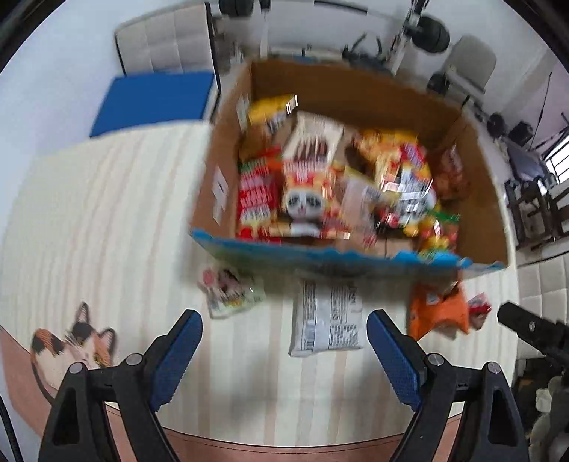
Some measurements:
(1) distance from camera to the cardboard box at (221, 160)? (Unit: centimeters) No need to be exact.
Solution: 22 cm
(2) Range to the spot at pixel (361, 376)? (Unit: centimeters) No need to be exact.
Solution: 22 cm
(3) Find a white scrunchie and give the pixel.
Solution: not found
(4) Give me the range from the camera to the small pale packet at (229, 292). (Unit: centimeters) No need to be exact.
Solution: 23 cm
